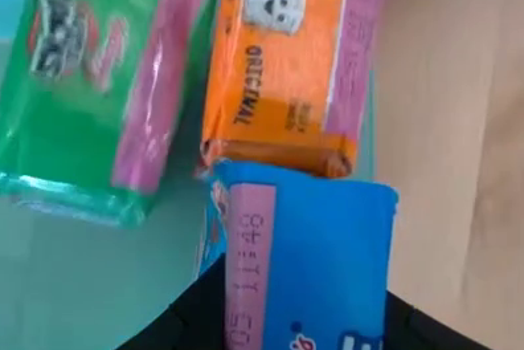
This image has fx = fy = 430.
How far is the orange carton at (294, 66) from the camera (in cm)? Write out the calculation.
Real span ≈ 3.6 cm
Edges: (211, 56), (368, 75)
Apparent span = √((368 − 211)² + (75 − 56)²) = 158 px
Distance from the camera = focal length × real span / apparent span = 430 × 3.6 / 158 = 9.8 cm
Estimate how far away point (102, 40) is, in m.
0.093
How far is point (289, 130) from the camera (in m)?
0.092
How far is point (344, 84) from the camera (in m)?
0.095
